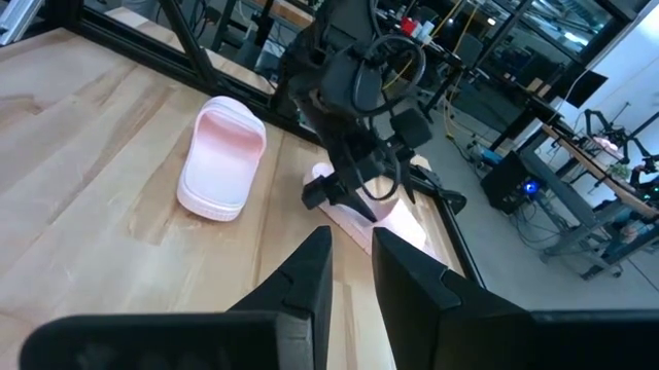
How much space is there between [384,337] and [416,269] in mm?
344

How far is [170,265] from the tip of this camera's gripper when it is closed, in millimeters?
265

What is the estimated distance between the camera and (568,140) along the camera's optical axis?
3.30 meters

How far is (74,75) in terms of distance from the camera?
0.44 metres

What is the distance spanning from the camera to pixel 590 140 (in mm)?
3253

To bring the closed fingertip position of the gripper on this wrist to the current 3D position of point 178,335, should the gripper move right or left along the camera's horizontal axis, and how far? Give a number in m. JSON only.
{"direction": "left", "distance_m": 0.027}

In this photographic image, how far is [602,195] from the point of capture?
304.3cm

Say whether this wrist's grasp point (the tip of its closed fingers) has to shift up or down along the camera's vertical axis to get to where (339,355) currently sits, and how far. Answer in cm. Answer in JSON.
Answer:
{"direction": "down", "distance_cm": 15.4}

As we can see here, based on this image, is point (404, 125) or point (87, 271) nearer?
point (87, 271)

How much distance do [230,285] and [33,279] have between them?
15.1cm

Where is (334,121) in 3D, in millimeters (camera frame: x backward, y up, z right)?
(-386, 70, 7)

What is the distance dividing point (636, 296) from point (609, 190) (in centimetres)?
130.5

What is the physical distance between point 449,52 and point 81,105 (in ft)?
15.46

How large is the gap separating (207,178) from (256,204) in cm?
7.6

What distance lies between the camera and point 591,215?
286.2cm

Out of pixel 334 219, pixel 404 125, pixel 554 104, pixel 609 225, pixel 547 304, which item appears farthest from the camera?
pixel 554 104

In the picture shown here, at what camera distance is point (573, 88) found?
355.0 centimetres

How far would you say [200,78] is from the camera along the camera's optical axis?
0.57 meters

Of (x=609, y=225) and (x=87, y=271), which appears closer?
(x=87, y=271)

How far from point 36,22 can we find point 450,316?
66.0cm

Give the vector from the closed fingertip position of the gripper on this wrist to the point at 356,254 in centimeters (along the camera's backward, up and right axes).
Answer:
(-35.2, -8.0, 2.8)

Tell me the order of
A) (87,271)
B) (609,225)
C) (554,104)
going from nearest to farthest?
(87,271), (609,225), (554,104)

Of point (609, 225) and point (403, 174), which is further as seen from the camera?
point (609, 225)

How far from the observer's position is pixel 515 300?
2270 mm

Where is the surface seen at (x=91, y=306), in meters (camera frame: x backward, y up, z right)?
(-0.256, -0.096, -0.183)

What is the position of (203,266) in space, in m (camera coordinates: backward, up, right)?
(-0.331, -0.083, -0.123)

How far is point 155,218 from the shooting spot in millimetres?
344
